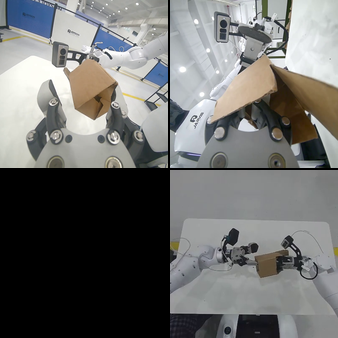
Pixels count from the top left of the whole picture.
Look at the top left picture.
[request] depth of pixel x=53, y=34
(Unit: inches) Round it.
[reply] approximately 103in
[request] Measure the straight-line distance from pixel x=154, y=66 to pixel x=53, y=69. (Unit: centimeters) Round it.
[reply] approximately 424cm
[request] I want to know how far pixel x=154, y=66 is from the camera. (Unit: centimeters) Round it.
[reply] approximately 310cm
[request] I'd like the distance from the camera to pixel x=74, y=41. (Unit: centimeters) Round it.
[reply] approximately 271cm
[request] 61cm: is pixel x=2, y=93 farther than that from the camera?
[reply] no
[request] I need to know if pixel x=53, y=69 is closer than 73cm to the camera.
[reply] yes
